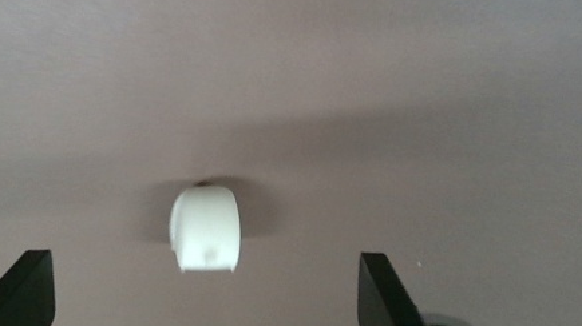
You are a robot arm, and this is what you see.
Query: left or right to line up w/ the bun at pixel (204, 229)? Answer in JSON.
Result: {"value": "left"}
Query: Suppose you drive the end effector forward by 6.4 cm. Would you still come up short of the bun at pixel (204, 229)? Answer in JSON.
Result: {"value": true}
